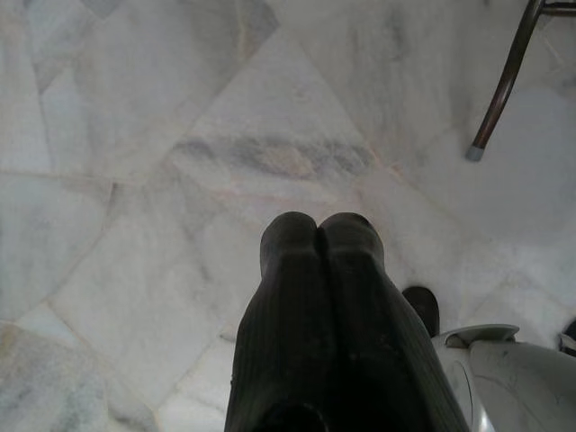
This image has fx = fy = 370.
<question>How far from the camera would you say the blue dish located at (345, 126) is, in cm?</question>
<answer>can't see any blue dish</answer>
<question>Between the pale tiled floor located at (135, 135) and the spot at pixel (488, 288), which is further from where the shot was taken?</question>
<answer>the pale tiled floor located at (135, 135)</answer>
